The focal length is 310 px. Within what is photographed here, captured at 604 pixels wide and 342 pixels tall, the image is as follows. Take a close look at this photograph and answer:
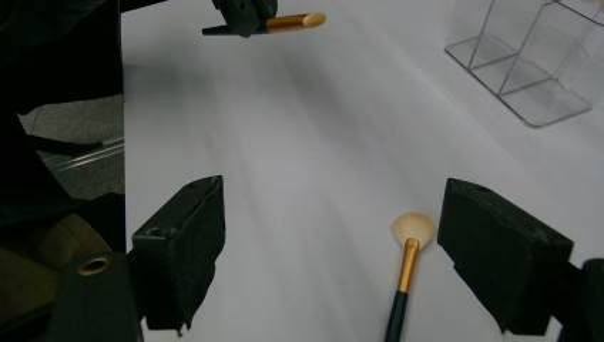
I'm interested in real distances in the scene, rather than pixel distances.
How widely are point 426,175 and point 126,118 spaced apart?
0.29 m

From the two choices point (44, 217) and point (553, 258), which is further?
point (44, 217)

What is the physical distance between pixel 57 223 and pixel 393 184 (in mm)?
383

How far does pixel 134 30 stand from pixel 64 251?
29.2cm

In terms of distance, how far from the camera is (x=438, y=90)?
283 millimetres

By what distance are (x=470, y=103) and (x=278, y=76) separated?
0.609 ft

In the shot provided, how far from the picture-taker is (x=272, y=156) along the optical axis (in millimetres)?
264

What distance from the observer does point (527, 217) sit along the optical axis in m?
0.07

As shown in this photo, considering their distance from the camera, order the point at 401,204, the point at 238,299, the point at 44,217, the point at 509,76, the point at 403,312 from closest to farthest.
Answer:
the point at 403,312
the point at 238,299
the point at 401,204
the point at 509,76
the point at 44,217

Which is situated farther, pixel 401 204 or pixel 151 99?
pixel 151 99

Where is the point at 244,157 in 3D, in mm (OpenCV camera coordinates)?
(-49, -12, 267)

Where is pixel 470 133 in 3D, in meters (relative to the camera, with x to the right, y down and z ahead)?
(0.138, -0.031, 0.251)

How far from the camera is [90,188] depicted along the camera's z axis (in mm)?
1084

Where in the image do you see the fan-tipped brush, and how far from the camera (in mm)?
(406, 264), 190 mm

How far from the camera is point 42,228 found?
35.7 cm

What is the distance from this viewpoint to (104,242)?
339 millimetres

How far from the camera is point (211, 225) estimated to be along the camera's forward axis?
0.08m

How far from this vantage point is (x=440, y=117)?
26.4 centimetres
